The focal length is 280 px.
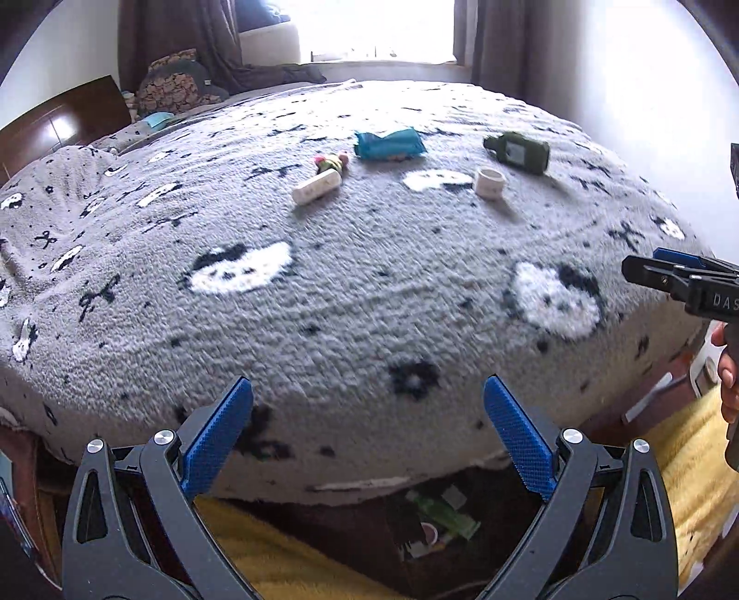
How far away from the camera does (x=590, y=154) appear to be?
0.44 meters

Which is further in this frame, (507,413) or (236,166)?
(236,166)

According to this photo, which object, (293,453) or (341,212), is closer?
(293,453)

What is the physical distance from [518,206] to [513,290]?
0.456 feet

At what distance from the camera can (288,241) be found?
9.16 inches

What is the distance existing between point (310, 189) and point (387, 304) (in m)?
0.15

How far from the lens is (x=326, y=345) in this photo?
0.560 ft

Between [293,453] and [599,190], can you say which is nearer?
[293,453]

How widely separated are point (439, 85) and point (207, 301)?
1.37 m

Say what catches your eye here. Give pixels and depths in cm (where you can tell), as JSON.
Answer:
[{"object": "yellow fluffy cloth", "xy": [276, 558]}, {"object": "grey patterned bed", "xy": [369, 300], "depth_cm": 18.9}, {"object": "small white ring-shaped pot", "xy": [489, 183]}, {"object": "blue packet", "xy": [390, 144], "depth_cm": 33.7}, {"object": "dark bin", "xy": [415, 530]}, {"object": "dark green bottle", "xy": [517, 153], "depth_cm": 33.5}]

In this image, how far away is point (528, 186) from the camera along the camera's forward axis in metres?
0.30

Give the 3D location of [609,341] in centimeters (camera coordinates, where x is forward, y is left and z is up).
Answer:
(17.2, -19.8, -3.7)

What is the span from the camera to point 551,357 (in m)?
0.17

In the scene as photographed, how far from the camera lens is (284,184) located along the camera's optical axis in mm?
314

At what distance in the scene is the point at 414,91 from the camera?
79.5cm

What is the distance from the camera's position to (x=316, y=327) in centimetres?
17.7

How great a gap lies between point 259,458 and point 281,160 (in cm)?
39.0

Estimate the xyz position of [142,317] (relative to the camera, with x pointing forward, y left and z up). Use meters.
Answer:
(0.182, 0.191, -0.017)
